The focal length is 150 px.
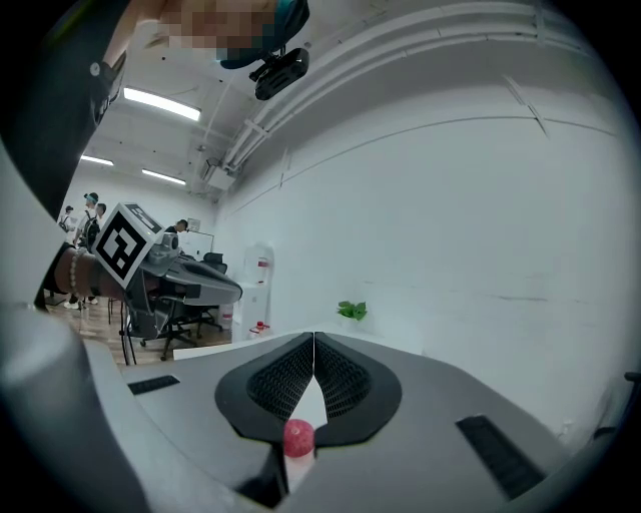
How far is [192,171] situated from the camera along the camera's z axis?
2.552 m

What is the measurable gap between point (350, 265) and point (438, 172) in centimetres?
76.4

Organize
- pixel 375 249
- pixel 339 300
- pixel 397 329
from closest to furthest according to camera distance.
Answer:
1. pixel 397 329
2. pixel 375 249
3. pixel 339 300

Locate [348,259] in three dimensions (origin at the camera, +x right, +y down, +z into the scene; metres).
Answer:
(0.180, 0.013, 0.980)

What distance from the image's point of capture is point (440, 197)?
2.129 feet

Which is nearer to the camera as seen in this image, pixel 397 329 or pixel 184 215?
pixel 397 329

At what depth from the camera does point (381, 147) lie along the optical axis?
899 millimetres

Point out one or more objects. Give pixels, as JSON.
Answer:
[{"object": "apple", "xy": [297, 437]}]

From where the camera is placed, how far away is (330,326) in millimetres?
882

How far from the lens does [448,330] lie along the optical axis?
0.552m

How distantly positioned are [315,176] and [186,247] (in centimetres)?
409.1

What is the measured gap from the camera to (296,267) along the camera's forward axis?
4.266 ft

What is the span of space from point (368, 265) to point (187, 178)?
4.454m

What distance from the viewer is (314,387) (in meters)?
0.376

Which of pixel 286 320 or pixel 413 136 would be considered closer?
pixel 413 136

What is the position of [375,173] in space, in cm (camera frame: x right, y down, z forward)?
(36.8, -56.1, 91.6)

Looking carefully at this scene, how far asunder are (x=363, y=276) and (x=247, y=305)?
1.187 meters

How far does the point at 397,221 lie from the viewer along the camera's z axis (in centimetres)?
79.8
